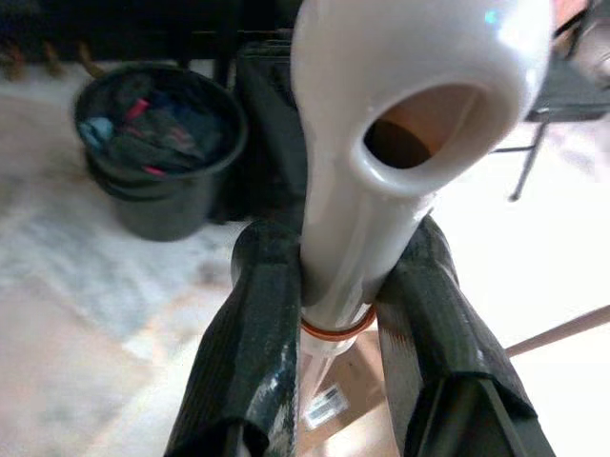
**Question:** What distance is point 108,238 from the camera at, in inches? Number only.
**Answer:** 32.1

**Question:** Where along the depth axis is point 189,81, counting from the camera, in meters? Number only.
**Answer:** 0.752

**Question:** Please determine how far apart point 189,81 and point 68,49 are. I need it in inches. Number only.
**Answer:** 16.2

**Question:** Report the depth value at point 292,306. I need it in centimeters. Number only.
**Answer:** 6.7

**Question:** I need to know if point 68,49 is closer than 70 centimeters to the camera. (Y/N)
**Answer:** N

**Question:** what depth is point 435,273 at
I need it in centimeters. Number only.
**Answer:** 7.1

